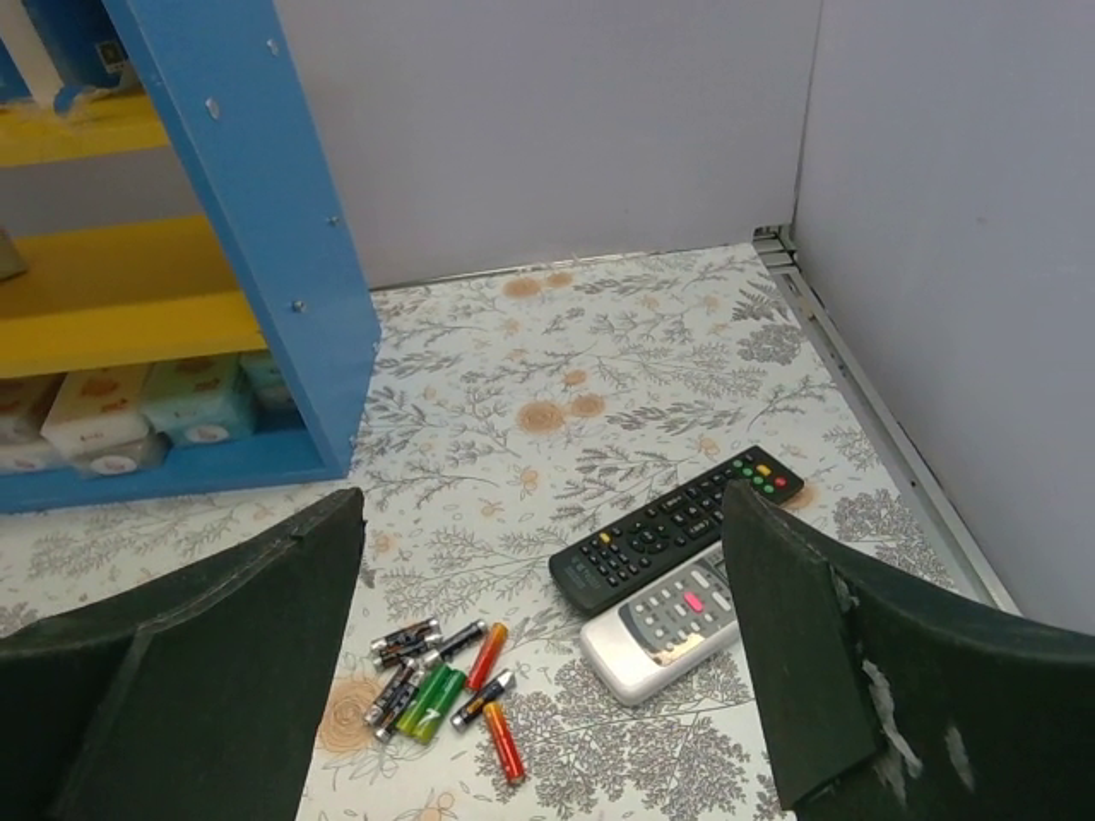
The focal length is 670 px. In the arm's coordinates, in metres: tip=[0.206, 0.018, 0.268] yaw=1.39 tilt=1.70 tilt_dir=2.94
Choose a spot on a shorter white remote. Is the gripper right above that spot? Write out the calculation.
Shorter white remote: pixel (644, 642)
Where the gripper would land: below the image
Offset right in the image ~ 0.029 m
Offset up in the image ~ 0.101 m
Image right, in the arm's axes = (cos(yaw), sin(yaw)) = (cos(1.39), sin(1.39)) = (0.180, 0.984)
Image up, in the arm's axes = (-sin(yaw), cos(yaw)) = (-0.984, 0.180)
Move = offset right * image right + offset up * image up = 0.029 * (0.180, 0.984) + 0.101 * (-0.984, 0.180) = (-0.094, 0.047) m
Goal = tip + move = (0.206, 0.018) + (-0.094, 0.047) = (0.112, 0.065) m
Length of the move = sqrt((-0.094)**2 + 0.047**2) = 0.105 m
Lined up (within 0.02 m)? 0.105 >= 0.02, so no
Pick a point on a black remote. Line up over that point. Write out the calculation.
Black remote: pixel (618, 560)
Where the gripper would land: below the image
Offset right in the image ~ 0.019 m
Offset up in the image ~ 0.153 m
Image right, in the arm's axes = (cos(yaw), sin(yaw)) = (cos(1.39), sin(1.39)) = (0.180, 0.984)
Image up, in the arm's axes = (-sin(yaw), cos(yaw)) = (-0.984, 0.180)
Move = offset right * image right + offset up * image up = 0.019 * (0.180, 0.984) + 0.153 * (-0.984, 0.180) = (-0.147, 0.046) m
Goal = tip + move = (0.206, 0.018) + (-0.147, 0.046) = (0.059, 0.064) m
Length of the move = sqrt((-0.147)**2 + 0.046**2) = 0.154 m
Already lined up (within 0.02 m)? 0.154 >= 0.02, so no
